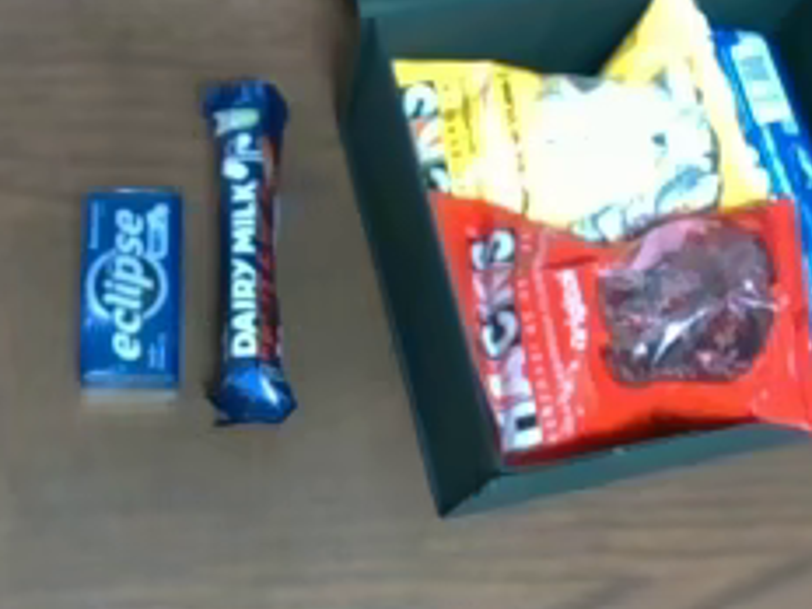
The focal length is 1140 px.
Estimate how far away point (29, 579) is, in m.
0.441
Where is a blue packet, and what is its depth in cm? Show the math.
Position in the image: (131, 253)
Edge pixels: (131, 190), (131, 390)
Size in the image = 390 - 190 = 200 px
True size ≈ 8.1 cm
Depth = focal length * true size / size in the image = 1140 * 8.1 / 200 = 46.2 cm
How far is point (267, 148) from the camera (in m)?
0.465
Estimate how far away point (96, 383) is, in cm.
45.2
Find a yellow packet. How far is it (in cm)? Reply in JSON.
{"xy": [666, 54], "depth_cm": 44.4}
